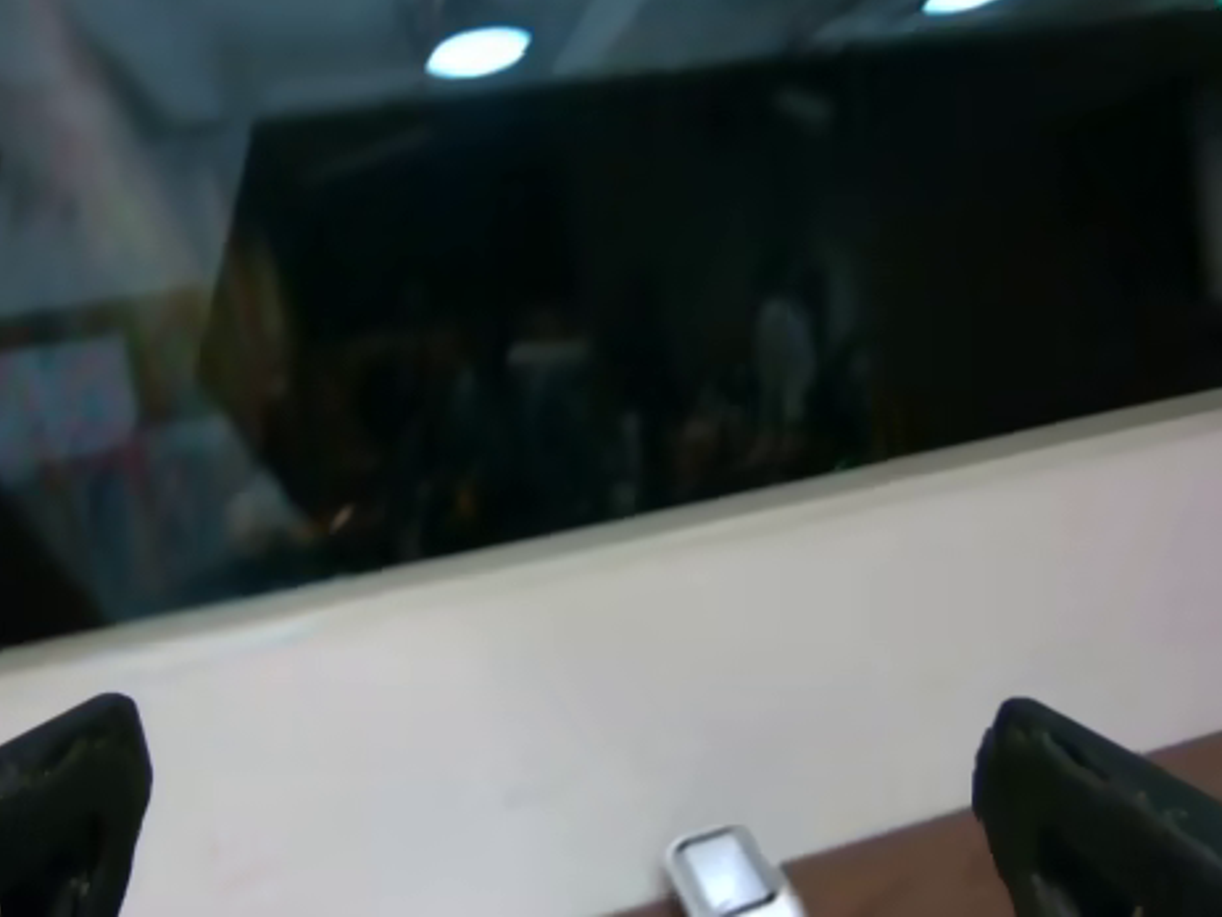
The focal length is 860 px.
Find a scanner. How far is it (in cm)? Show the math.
Location: (722, 873)
Opposite edges: (667, 870), (780, 870)
Size in the image = 780 - 667 = 113 px
True size ≈ 10.1 cm
Depth = focal length × true size / size in the image = 860 × 10.1 / 113 = 76.9 cm
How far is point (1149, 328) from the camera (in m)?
0.956
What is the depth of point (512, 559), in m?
0.806
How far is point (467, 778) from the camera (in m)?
0.803
